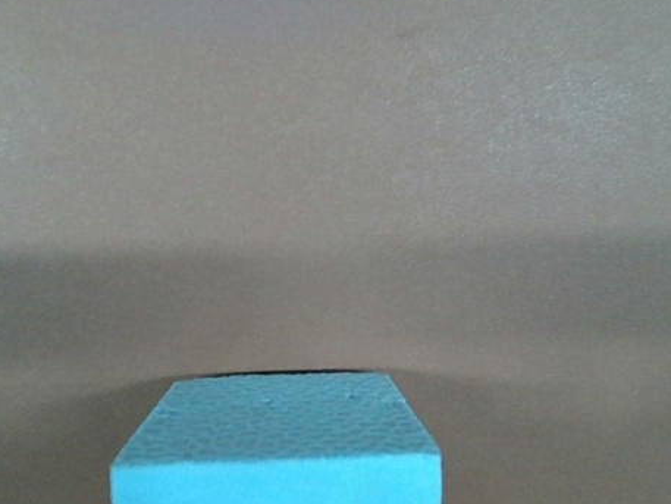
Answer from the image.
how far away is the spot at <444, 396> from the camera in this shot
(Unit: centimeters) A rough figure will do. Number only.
17

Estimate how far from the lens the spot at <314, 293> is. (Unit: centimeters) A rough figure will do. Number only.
16

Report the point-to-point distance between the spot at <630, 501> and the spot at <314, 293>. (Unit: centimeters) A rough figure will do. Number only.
12

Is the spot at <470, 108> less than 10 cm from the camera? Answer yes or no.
No

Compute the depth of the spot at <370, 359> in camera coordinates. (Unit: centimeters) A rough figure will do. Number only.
17

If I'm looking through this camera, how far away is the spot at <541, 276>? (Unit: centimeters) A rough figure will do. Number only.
17

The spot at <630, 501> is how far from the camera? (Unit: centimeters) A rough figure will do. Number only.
18

